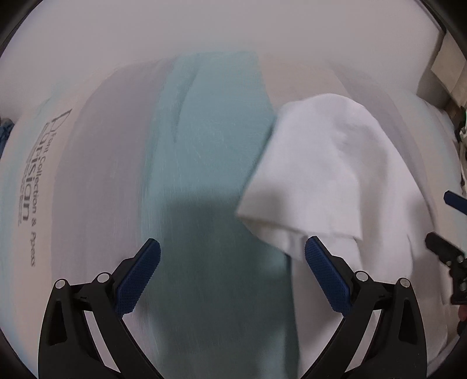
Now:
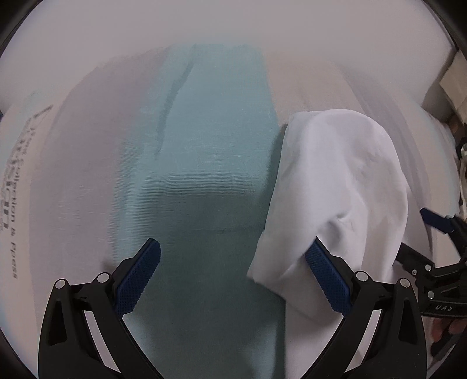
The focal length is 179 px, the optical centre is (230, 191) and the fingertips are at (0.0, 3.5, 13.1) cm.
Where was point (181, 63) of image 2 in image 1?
[188, 69]
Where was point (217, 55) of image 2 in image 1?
[218, 61]
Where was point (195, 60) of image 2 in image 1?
[199, 66]
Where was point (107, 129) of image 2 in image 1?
[126, 130]
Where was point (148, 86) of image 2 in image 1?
[159, 92]
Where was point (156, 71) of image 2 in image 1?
[166, 78]
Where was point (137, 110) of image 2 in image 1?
[151, 112]
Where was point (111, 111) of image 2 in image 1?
[128, 114]
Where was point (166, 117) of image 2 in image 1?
[177, 119]
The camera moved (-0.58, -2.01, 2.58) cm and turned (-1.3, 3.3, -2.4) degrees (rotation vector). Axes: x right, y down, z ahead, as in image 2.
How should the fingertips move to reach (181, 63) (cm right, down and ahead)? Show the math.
Match in image 1: (188, 69)
Lens distortion: too large to triangulate
Depth: about 18.1 cm
Right of the camera: about -6.2 cm
Down from the camera: about -16.5 cm
From the fingertips = (right, down, depth) - fingertips = (-6.2, -16.5, 18.1) - (0.0, 3.5, 13.1) = (-6.2, -20.0, 5.0) cm
Would closing now pinch that exact spot? no
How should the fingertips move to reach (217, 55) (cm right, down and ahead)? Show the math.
Match in image 1: (218, 61)
Lens distortion: too large to triangulate
Depth: about 19.2 cm
Right of the camera: about -1.8 cm
Down from the camera: about -18.6 cm
From the fingertips = (right, down, depth) - fingertips = (-1.8, -18.6, 19.2) - (0.0, 3.5, 13.1) = (-1.8, -22.1, 6.1) cm
Would closing now pinch that exact spot? no
